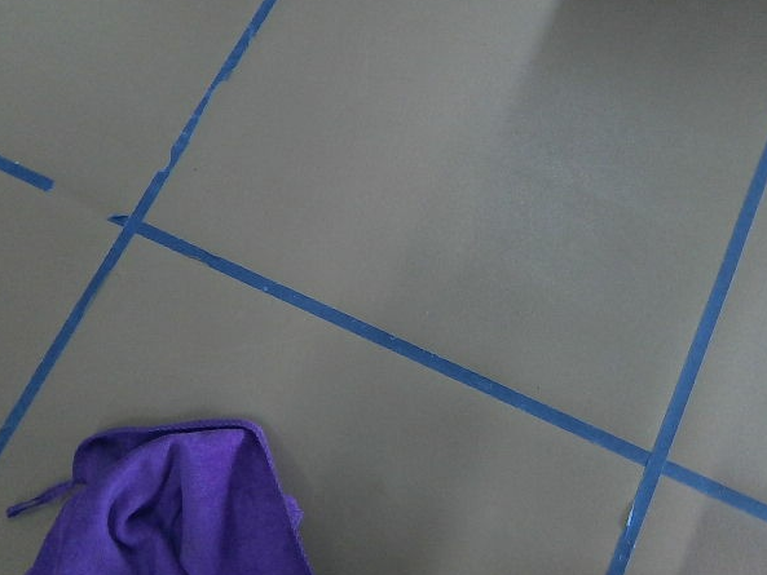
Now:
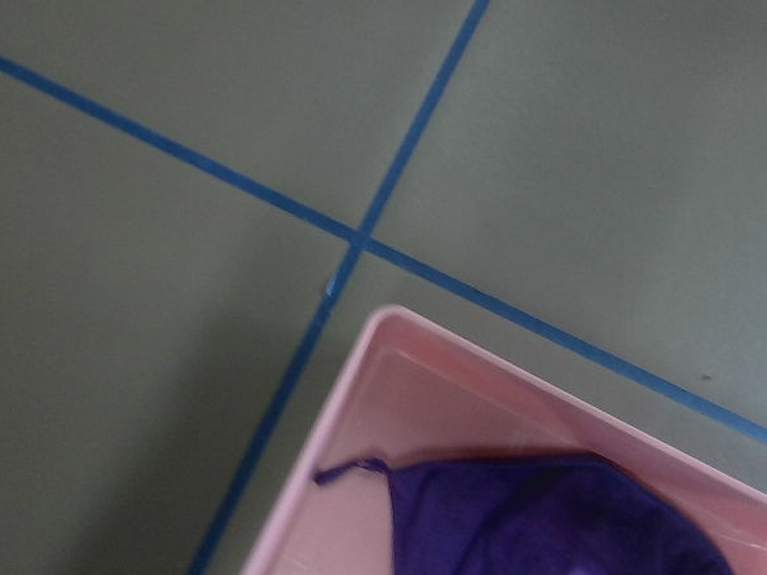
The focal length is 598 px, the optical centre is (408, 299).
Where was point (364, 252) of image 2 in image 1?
[662, 477]
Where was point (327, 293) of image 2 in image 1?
[627, 523]
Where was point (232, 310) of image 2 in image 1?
[528, 546]
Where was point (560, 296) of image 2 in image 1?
out of view
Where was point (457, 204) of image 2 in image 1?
[755, 416]
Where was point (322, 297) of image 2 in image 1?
[622, 527]
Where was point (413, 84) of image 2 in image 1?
[690, 284]
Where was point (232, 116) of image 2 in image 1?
[505, 330]
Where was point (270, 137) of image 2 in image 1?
[548, 351]
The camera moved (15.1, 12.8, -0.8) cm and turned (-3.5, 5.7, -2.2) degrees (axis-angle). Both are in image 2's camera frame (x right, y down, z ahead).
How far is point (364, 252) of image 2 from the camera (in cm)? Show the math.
Same point in image 1: (662, 477)
Lens distortion: small
Without the rotation = (662, 477) rotated by (3.5, -5.7, 2.2) degrees = (585, 440)
Shift in x = 585 - 364 = 221 px
Pixels from centre = 585 - 408 = 177 px
Depth = (focal length · move right - pixels from centre · move ahead) / shift = (598 · 15.1 - 177 · (-0.8)) / 221 = (9029.8 - (-141.6)) / 221 = 9171.4 / 221 = 41.5 cm
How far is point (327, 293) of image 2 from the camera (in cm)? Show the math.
Same point in image 1: (627, 523)
Lens distortion: small
Without the rotation = (627, 523) rotated by (3.5, -5.7, 2.2) degrees = (550, 483)
Shift in x = 550 - 327 = 223 px
Pixels from centre = 550 - 408 = 142 px
Depth = (focal length · move right - pixels from centre · move ahead) / shift = (598 · 15.1 - 142 · (-0.8)) / 223 = (9029.8 - (-113.6)) / 223 = 9143.4 / 223 = 41.0 cm
